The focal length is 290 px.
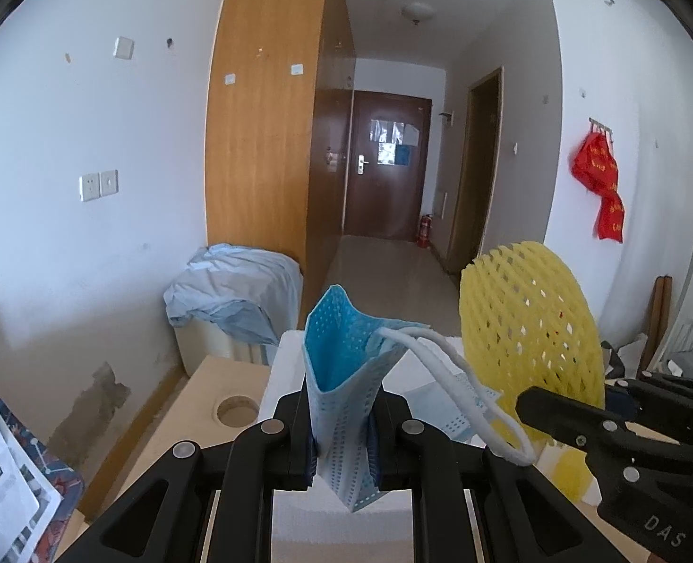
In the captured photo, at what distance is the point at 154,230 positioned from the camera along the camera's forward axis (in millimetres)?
1032

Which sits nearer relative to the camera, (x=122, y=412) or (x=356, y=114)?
(x=122, y=412)

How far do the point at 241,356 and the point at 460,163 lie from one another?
2.673m

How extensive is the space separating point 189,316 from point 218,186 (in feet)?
2.390

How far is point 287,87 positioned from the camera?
3.873 ft

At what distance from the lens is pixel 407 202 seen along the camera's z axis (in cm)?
377.9

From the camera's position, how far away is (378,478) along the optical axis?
6.6 cm

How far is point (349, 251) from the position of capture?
10.971 ft

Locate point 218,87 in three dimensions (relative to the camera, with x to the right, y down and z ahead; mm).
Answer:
(-661, -1032, 1173)

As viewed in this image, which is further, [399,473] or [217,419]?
[217,419]

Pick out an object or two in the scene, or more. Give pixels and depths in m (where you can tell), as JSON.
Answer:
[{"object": "white foam box", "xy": [339, 524], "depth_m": 0.218}, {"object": "wooden wardrobe", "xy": [263, 132], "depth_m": 1.282}, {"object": "blue face mask", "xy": [346, 369]}, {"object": "sleeve", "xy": [533, 326], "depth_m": 0.107}, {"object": "cloth-covered stand", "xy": [235, 298], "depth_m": 1.109}]

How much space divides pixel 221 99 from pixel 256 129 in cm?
28.3

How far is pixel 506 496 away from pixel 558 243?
1.677 meters

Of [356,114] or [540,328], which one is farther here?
[356,114]

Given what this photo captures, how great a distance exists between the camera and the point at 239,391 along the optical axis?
38.1cm

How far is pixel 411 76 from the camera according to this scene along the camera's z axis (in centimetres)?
307.5

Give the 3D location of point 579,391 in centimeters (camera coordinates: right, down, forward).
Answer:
(10.0, 4.5, 8.8)

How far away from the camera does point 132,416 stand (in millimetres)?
880
